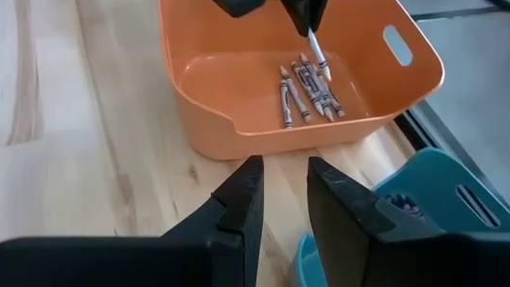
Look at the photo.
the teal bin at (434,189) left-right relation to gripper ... right
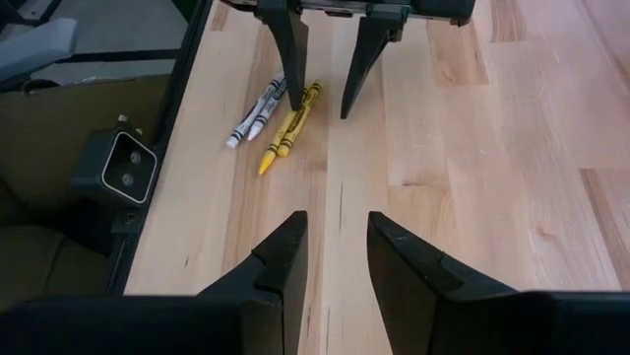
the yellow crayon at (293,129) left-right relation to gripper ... left
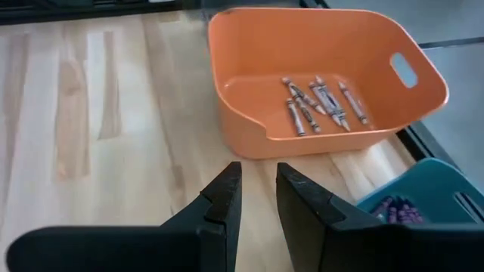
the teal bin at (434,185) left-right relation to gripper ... right
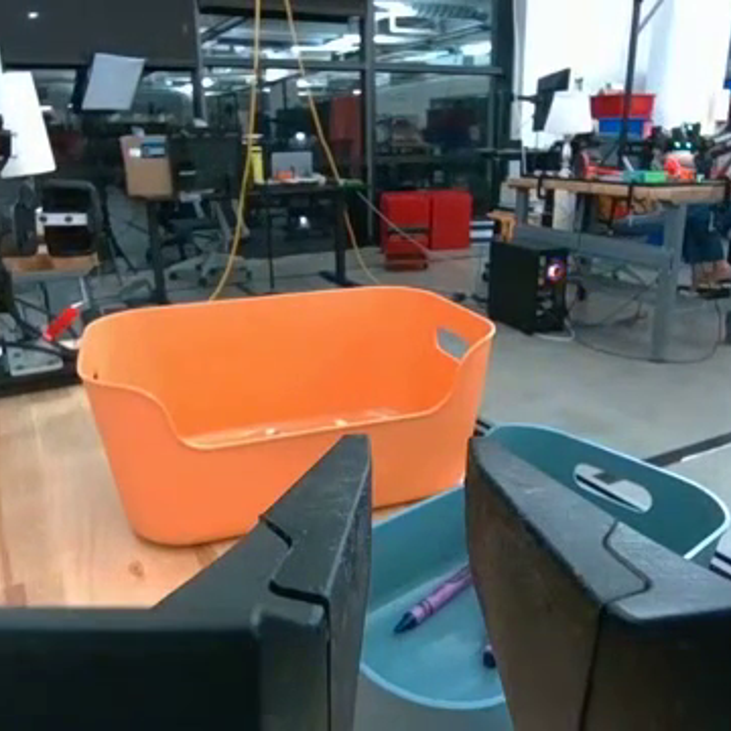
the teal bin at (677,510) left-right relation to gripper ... right
